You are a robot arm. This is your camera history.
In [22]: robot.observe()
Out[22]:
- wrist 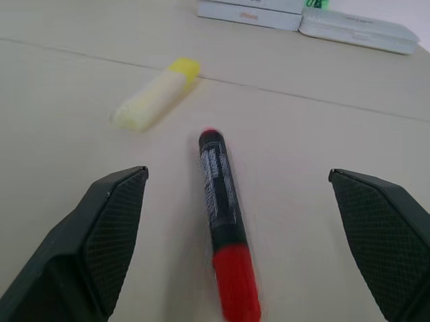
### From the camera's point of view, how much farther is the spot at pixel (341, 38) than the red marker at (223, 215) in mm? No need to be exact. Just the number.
304

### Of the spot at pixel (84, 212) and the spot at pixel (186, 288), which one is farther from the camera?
spot at pixel (186, 288)

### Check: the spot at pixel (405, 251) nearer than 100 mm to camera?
yes

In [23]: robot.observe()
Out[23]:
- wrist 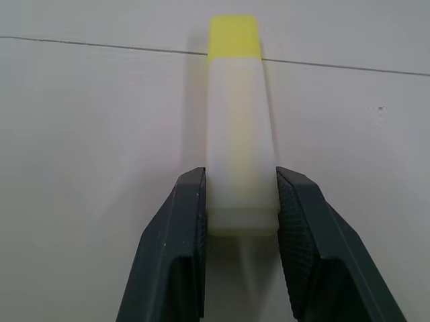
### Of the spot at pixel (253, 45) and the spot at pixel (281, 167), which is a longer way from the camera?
spot at pixel (253, 45)

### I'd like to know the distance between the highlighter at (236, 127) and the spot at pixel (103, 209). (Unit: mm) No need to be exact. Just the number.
57

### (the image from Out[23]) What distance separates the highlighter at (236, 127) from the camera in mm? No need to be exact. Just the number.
95

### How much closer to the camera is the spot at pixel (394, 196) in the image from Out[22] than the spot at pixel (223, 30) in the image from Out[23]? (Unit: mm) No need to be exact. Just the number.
48

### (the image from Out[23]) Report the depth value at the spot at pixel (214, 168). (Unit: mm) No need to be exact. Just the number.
87

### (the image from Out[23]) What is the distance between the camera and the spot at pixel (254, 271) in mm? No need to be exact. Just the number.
89

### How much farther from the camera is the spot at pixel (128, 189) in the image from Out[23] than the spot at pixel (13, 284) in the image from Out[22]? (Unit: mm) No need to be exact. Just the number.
49

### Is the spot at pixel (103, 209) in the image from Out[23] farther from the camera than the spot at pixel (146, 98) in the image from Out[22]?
no

